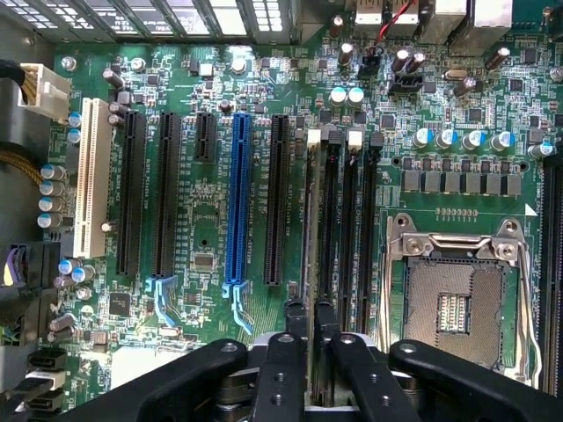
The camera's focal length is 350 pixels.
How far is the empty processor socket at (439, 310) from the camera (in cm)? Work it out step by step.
True size ≈ 4.7 cm
Opposite edges: (407, 308), (497, 314)
Apparent size = sqrt((497 - 407)^2 + (314 - 308)^2) = 90 px
Depth = focal length * true size / apparent size = 350 * 4.7 / 90 = 18.3 cm
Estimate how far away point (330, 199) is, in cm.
18.5
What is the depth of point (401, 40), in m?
0.186
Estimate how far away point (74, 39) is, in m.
0.197
